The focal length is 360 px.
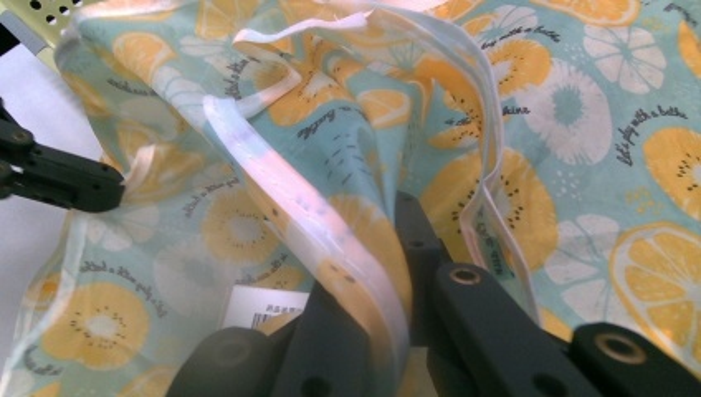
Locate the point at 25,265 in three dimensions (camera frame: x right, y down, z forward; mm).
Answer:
(-244, 51, 268)

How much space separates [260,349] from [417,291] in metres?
0.037

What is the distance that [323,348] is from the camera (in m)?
0.057

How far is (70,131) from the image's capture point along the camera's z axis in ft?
1.064

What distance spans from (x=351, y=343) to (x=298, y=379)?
0.040 ft

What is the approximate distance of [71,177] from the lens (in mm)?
172

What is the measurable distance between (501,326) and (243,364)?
4.2 centimetres

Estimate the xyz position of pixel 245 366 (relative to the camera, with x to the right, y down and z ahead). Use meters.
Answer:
(-0.016, 0.026, 0.055)

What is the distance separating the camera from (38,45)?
10.45 inches

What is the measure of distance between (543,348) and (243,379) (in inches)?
1.77

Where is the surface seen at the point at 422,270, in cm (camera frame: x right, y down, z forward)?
(1.6, 1.6, 8.2)

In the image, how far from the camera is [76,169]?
0.173 metres

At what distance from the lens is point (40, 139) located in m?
0.326

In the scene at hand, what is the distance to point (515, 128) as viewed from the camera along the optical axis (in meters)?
0.181

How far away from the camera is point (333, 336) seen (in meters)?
0.060

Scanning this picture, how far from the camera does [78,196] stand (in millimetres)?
178

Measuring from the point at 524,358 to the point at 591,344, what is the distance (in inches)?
0.54
